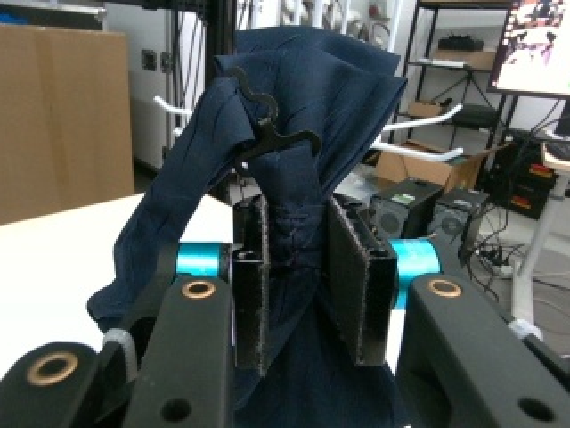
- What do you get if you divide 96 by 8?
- Dividing 96 by 8 gives 12.
- distance from camera to the surface at column 563, row 134?
- Roughly 1.54 metres.
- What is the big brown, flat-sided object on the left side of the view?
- It looks like a large cardboard box.
- Estimate how far from the lens the dark navy cloth @ column 309, row 98 is.
- Roughly 0.11 metres.
- In this image, is the surface at column 496, row 241 over 3 metres away from the camera?
- No.
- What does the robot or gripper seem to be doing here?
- It seems to be gripping and handling a piece of fabric with a hanger-like piece on it.
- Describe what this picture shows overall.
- A dark navy piece of fabric with a black hanger-like piece on it is between two black gripper jaws, above a white surface. Behind it is a cluttered workspace with a big cardboard box, metal shelving, white prongs, cables and part of a lit screen.
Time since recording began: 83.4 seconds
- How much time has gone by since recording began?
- 83.4 seconds
- the surface at column 36, row 341 further than 0.71 metres from cam
- No.
